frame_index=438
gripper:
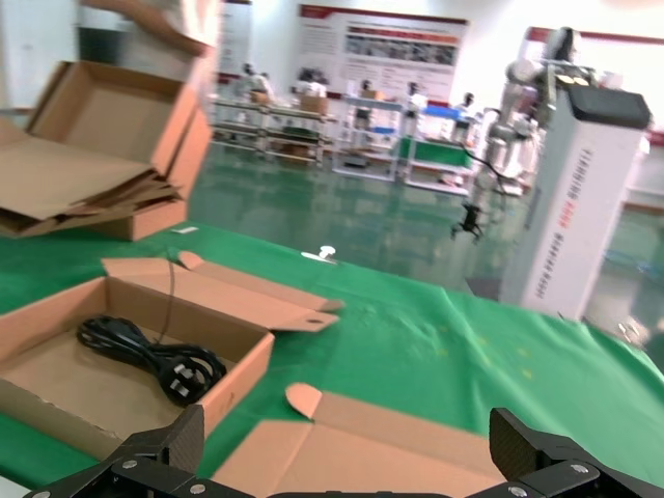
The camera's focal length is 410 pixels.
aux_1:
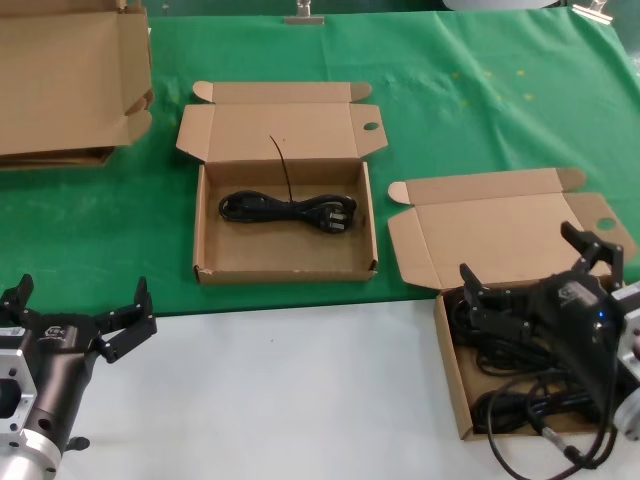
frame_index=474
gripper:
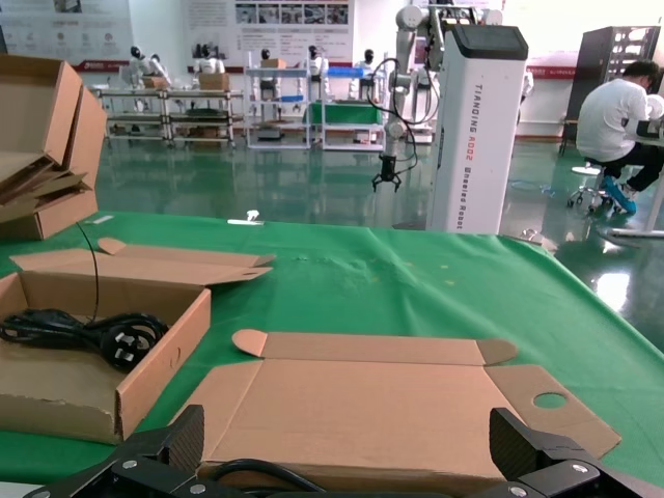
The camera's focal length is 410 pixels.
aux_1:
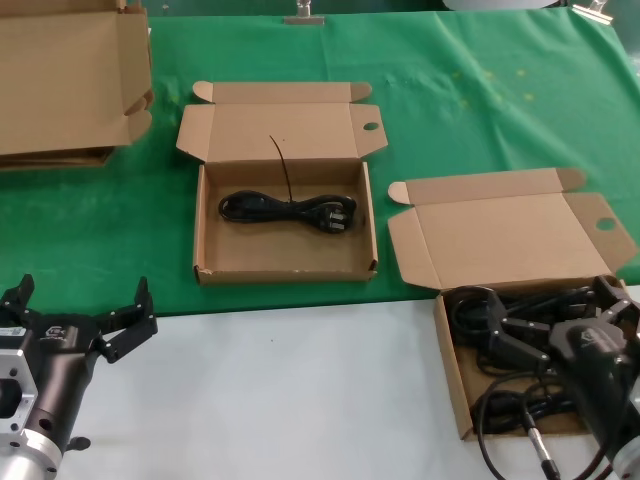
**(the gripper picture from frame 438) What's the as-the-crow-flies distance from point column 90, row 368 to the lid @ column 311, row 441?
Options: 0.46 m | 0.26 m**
0.26 m

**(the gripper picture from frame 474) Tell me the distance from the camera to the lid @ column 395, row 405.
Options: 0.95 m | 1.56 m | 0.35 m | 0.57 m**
0.35 m

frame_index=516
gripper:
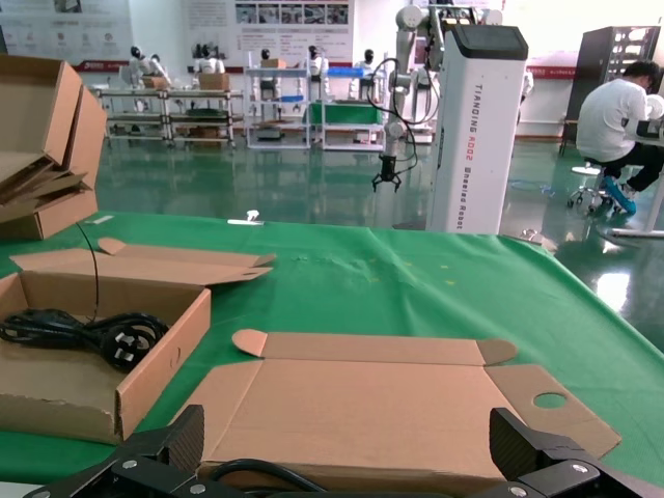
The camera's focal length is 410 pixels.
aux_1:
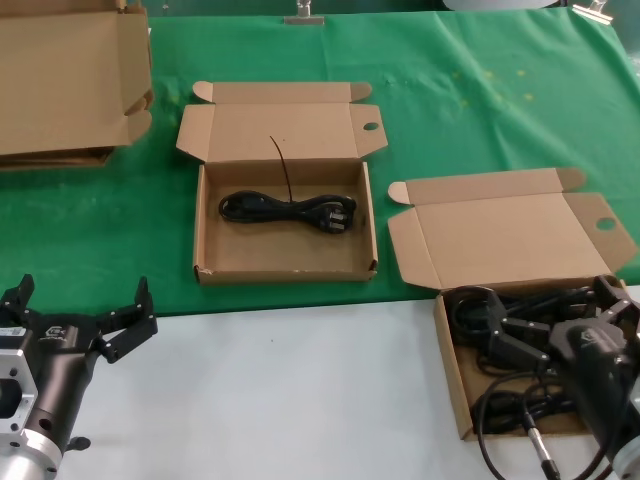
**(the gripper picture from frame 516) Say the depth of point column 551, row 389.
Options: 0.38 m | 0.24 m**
0.38 m

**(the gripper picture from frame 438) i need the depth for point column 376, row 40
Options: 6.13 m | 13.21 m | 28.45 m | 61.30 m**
6.13 m

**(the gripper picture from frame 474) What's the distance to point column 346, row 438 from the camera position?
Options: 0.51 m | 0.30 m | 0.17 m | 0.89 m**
0.30 m

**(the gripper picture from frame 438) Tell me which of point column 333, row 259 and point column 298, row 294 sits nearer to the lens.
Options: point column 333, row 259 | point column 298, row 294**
point column 298, row 294

